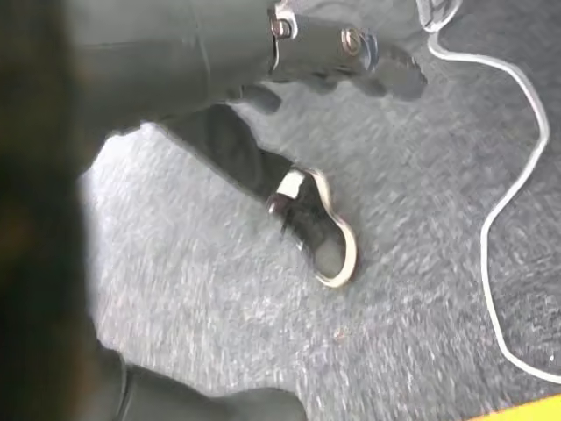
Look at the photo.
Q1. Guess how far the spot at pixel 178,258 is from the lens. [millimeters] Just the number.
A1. 811

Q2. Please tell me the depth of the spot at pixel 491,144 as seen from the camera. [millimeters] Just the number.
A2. 522

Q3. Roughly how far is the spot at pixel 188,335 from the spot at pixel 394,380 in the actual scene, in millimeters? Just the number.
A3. 397

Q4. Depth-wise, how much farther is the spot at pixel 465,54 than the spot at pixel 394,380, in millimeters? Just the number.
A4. 109

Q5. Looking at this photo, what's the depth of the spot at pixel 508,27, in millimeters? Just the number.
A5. 586

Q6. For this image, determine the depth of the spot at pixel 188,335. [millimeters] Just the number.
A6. 726

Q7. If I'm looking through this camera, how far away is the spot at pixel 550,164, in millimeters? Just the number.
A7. 469

